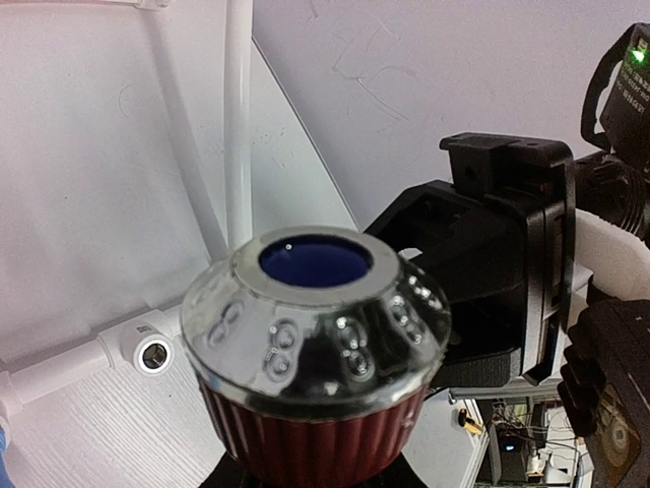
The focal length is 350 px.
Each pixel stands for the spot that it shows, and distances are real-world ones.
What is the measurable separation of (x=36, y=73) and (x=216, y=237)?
0.913 feet

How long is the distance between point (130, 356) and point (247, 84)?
9.96 inches

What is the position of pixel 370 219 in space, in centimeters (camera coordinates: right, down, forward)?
(8.8, -3.1, 56.6)

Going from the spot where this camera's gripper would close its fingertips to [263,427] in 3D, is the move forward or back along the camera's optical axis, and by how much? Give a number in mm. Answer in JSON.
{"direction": "back", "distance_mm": 40}

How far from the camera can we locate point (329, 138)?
541 millimetres

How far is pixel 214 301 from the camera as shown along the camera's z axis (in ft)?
0.207

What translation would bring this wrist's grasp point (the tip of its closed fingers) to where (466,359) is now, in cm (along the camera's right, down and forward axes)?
(5.1, -1.0, 1.3)

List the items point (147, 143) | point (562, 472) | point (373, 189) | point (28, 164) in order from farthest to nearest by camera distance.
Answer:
point (562, 472) > point (373, 189) > point (147, 143) > point (28, 164)

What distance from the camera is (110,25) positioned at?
1.051 feet

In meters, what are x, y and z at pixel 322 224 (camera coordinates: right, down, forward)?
(0.008, -0.020, 0.499)

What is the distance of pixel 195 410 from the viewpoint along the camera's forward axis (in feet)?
0.981

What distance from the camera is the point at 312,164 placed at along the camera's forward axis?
1.699ft

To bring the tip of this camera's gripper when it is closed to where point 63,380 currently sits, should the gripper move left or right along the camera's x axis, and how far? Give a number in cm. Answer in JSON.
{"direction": "left", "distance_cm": 20.4}

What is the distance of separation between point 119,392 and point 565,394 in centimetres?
31.9

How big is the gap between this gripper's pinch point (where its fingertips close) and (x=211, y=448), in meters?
0.281

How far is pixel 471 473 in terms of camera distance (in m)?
0.635

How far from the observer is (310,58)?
49.2cm

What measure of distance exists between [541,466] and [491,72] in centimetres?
306.2

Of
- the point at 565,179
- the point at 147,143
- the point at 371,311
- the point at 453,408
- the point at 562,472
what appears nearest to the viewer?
the point at 371,311

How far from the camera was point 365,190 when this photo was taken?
552 millimetres

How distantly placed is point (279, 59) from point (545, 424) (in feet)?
11.074

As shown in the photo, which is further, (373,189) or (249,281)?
(373,189)

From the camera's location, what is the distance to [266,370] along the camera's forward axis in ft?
0.174

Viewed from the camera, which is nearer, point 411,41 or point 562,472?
point 411,41

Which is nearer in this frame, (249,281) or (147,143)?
(249,281)

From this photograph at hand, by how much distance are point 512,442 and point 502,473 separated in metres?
0.253

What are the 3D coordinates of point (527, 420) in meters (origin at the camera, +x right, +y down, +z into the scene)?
(1.942, 1.676, 2.472)
